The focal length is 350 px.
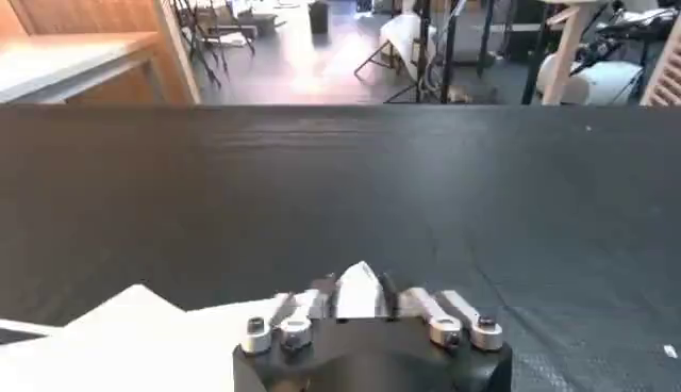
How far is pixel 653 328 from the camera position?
0.192m

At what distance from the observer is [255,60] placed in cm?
381.3

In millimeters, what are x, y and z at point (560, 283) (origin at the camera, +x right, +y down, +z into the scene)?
(139, 53, 220)

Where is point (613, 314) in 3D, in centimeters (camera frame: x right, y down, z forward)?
(15.8, 6.7, 20.0)

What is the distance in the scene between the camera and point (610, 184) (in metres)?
0.298

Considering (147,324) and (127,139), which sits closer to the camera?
(147,324)

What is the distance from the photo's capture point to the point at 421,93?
2226 millimetres

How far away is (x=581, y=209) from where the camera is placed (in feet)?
0.903

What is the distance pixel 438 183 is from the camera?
0.314 m

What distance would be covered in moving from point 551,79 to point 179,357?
167.1 centimetres

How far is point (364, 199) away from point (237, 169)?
138mm

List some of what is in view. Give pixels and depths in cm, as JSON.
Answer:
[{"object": "T-shirt", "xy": [106, 342], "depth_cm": 20.3}]

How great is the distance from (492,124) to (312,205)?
0.796 ft

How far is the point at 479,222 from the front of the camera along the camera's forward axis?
27.1 cm

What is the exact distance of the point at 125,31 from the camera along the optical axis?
1210 millimetres

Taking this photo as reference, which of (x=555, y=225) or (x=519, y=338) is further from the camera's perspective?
(x=555, y=225)

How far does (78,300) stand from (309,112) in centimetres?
31.9

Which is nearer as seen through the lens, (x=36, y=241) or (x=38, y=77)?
(x=36, y=241)
